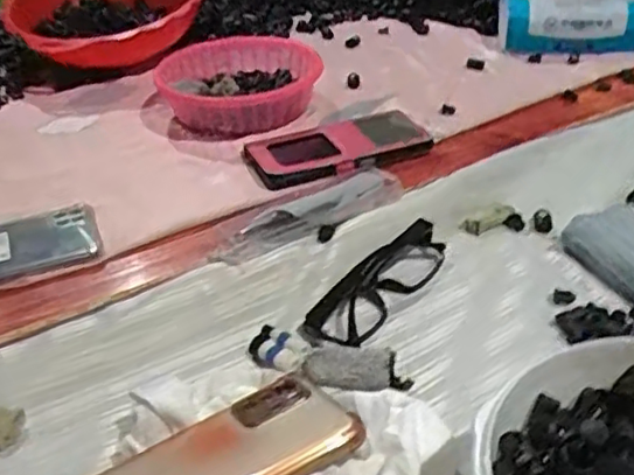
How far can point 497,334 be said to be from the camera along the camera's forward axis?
1.553 ft

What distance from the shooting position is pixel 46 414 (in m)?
0.44

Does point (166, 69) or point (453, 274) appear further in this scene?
point (166, 69)

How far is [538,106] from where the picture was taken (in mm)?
767

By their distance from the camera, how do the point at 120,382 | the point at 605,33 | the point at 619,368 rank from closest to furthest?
1. the point at 619,368
2. the point at 120,382
3. the point at 605,33

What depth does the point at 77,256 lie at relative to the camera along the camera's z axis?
0.57 metres

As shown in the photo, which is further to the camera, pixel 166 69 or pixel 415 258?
pixel 166 69

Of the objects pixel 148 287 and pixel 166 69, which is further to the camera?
pixel 166 69

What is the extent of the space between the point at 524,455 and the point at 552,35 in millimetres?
664

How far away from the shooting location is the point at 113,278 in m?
0.56

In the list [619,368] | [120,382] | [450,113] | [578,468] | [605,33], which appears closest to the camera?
[578,468]

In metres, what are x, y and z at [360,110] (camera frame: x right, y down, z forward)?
(0.048, -0.143, 0.817)

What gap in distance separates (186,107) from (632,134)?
17.32 inches

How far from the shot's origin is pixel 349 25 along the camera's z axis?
1.11m

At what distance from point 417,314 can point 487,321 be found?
46 millimetres

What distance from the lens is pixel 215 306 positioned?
0.50 meters

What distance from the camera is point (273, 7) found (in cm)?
130.9

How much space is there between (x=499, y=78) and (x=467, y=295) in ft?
1.38

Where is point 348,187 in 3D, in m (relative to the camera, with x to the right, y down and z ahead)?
(0.025, -0.040, 0.584)

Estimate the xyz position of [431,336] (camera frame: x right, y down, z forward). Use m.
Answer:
(0.074, 0.064, 0.477)

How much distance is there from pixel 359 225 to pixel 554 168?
19.1 cm

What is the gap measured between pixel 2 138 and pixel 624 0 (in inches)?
27.23

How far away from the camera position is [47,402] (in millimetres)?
450
